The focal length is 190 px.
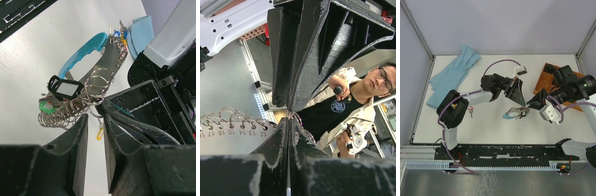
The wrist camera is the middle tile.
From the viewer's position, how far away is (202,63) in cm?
36.2

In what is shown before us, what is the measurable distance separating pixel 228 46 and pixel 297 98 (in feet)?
2.363

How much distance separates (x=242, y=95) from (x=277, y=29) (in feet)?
1.926

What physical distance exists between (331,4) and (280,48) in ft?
0.164

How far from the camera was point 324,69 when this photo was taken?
0.140m

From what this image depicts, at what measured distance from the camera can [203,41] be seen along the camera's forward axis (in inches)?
13.27

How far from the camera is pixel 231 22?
0.337 metres

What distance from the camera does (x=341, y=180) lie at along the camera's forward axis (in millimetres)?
32

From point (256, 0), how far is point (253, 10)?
1.9 centimetres

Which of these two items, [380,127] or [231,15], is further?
[380,127]

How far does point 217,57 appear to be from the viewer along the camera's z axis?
64.9cm

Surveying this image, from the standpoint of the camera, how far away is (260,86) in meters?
0.825

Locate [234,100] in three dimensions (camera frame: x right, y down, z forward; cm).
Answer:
(-22.3, 0.7, 63.7)

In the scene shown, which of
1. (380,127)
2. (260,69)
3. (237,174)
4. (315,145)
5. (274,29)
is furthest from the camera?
(380,127)

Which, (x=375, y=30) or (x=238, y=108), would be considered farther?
(x=238, y=108)

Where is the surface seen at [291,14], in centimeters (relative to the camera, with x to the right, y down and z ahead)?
(-0.5, -6.6, 14.4)

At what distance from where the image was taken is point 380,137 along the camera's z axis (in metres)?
2.936

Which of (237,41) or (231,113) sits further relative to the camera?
(237,41)

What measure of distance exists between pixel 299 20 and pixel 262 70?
2.595 metres

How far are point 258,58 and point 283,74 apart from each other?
8.939ft

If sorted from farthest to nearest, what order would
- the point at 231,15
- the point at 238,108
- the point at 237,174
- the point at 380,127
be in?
the point at 380,127
the point at 238,108
the point at 231,15
the point at 237,174

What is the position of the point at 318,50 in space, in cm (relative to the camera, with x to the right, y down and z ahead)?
(1.5, -3.4, 12.9)

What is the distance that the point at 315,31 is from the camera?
115 millimetres
